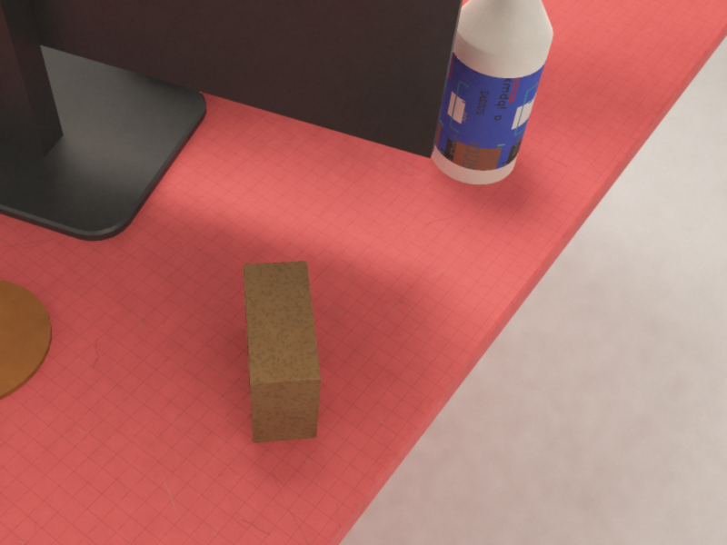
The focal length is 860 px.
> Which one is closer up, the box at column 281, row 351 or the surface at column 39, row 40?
Going with the box at column 281, row 351.
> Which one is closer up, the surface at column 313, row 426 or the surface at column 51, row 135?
Going with the surface at column 313, row 426.
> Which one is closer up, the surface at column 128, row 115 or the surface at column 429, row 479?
Going with the surface at column 128, row 115.
